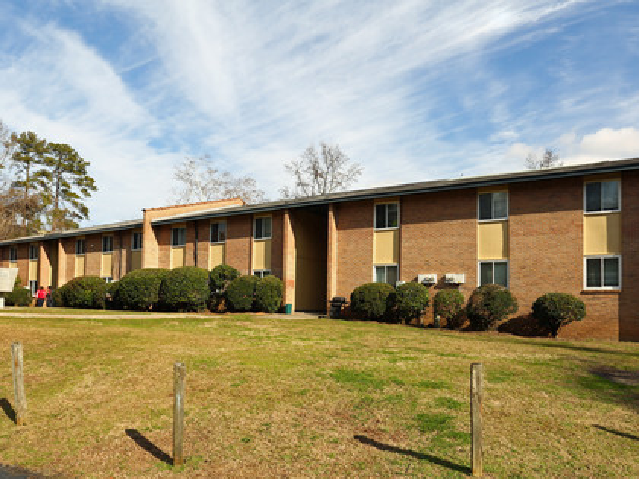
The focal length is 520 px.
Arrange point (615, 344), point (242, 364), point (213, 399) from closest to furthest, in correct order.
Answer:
point (213, 399), point (242, 364), point (615, 344)

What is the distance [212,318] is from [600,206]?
15270mm

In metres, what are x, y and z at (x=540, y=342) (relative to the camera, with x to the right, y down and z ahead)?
(7.12, 3.33, 16.61)

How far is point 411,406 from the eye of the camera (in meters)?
8.46

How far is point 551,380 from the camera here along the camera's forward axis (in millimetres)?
10177

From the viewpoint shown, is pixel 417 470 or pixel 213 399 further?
pixel 213 399

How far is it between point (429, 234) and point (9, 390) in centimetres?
1656

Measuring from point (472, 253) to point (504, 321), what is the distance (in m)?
3.10

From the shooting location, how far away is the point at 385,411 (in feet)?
27.2

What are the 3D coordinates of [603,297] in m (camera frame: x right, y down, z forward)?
(10.09, 2.06, 18.28)

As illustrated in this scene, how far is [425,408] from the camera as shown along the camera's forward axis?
8.38 meters

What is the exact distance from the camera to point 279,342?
14012mm

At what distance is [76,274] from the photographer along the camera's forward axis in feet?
135

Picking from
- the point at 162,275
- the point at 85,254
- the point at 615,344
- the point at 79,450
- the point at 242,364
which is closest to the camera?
the point at 79,450

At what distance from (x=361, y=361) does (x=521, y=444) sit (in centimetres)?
510

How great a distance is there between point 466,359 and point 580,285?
9.10 meters

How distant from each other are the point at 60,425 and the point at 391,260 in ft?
55.9

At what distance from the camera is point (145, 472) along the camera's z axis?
6.68 m

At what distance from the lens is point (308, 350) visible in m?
12.9

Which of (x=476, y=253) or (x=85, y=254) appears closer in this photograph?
(x=476, y=253)

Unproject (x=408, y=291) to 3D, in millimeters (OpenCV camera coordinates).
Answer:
(3664, 2126, 21361)

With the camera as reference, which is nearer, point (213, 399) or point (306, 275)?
point (213, 399)

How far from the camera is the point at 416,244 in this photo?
2297 centimetres
